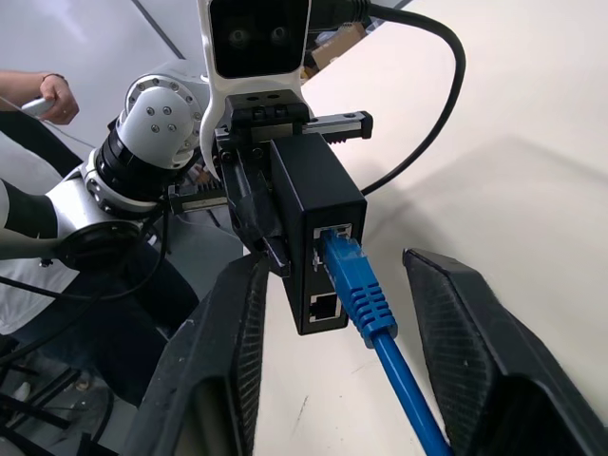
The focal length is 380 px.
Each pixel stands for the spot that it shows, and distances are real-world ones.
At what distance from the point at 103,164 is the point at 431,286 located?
0.868 feet

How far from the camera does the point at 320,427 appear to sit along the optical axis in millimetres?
199

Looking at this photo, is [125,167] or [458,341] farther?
[125,167]

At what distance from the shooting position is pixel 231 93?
0.570 ft

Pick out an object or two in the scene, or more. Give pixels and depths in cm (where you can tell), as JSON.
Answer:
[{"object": "small black box", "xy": [313, 222], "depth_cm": 11.2}, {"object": "matte-black small box", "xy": [317, 204], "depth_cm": 11.1}, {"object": "bright-blue Ethernet cable", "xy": [365, 304]}]

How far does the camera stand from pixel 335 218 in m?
0.113

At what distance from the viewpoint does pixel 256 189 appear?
0.462 feet

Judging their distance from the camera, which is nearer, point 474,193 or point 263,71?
point 263,71

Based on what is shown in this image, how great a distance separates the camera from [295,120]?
163mm

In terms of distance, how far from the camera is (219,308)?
0.069 metres

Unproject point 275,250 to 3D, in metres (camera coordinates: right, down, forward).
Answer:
(-0.008, 0.008, 0.128)

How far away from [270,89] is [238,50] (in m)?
0.025

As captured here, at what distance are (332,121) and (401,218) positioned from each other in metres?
0.127

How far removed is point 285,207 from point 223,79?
0.077 meters

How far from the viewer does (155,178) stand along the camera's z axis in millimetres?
277

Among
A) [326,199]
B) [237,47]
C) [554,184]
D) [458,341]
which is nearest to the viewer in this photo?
[458,341]

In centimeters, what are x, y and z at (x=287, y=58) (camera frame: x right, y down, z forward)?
(-0.5, -7.5, 16.6)

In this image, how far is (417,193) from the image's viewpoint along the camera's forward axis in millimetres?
287
